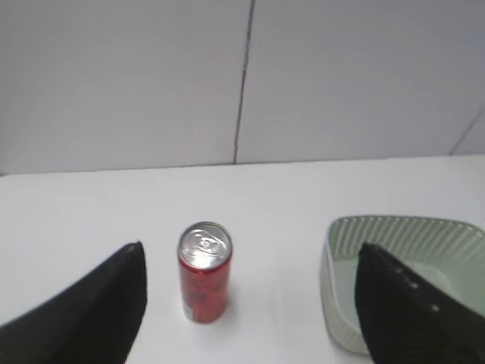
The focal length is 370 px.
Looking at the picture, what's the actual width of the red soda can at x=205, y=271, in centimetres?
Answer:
About 5.0 cm
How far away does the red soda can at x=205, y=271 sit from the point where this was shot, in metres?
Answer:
About 0.360 m
